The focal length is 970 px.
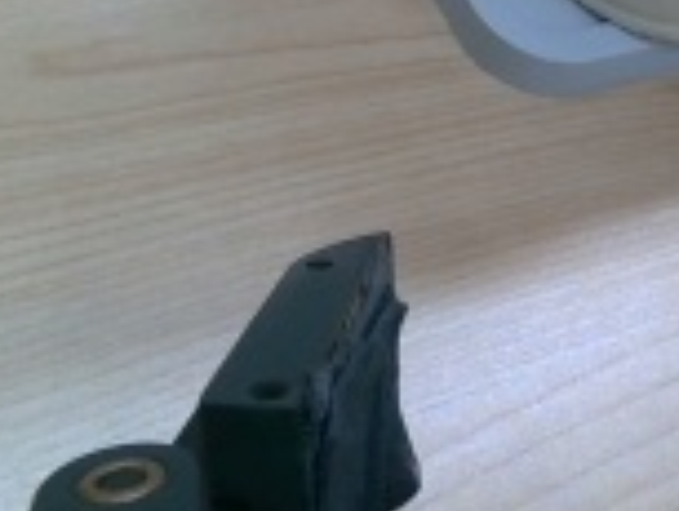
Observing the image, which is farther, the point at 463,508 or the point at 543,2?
the point at 543,2

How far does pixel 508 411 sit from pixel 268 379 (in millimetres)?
114

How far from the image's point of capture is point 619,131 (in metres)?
0.221

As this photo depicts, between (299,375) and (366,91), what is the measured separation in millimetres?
143

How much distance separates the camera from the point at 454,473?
17.7 centimetres

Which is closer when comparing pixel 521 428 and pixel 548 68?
pixel 521 428

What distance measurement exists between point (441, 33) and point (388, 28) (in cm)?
1.3

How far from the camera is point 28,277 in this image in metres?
0.184

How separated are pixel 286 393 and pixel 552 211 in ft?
0.464

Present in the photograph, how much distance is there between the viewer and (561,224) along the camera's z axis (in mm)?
206

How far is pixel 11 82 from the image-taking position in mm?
203

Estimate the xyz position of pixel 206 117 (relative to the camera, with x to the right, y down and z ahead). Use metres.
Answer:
(-0.026, -0.028, 0.205)

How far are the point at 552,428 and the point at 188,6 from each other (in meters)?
0.118

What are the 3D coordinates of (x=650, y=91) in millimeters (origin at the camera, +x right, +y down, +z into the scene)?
(76, -41, 228)

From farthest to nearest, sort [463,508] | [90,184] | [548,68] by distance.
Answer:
[548,68] > [90,184] > [463,508]

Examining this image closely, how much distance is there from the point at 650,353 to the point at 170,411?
0.096 meters

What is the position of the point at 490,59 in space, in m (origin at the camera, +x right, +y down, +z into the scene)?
(0.035, -0.045, 0.219)

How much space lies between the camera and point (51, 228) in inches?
7.45

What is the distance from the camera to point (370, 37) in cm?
22.2

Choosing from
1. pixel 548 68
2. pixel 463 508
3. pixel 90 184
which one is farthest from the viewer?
pixel 548 68

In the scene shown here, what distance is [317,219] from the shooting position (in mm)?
198

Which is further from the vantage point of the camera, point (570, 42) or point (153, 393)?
point (570, 42)

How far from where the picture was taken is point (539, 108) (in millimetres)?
220
